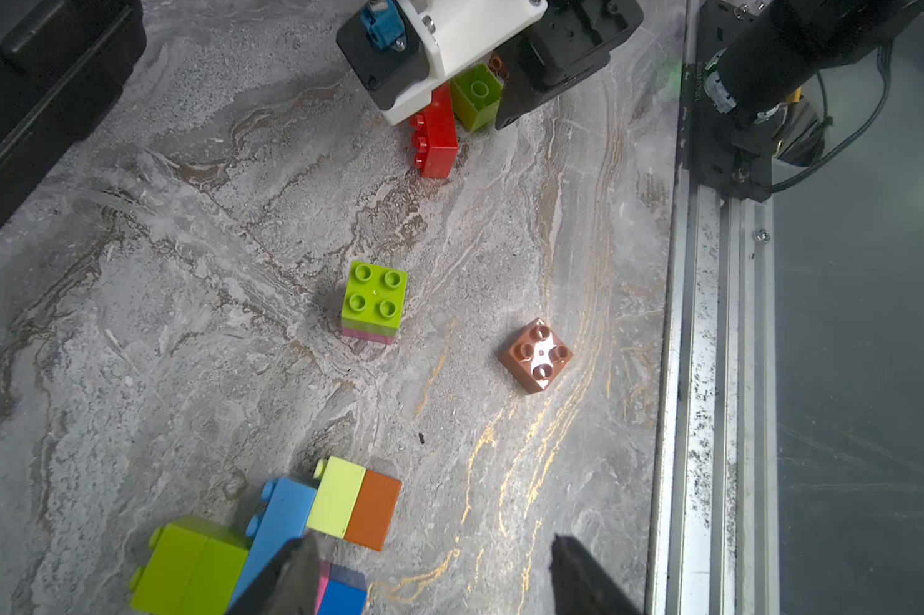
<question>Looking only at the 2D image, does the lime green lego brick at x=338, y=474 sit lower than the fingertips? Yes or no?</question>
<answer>No.</answer>
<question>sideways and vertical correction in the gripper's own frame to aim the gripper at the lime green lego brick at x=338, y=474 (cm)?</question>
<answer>Left: 4.7 cm / down: 6.5 cm.</answer>
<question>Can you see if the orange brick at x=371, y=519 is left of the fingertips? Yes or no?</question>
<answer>Yes.</answer>
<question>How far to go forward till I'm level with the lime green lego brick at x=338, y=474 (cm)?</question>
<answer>About 8.9 cm.</answer>
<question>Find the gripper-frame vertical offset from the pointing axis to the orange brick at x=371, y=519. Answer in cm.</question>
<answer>Down: 8.1 cm.</answer>
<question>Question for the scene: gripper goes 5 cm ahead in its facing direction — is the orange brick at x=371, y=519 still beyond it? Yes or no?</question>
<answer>Yes.</answer>
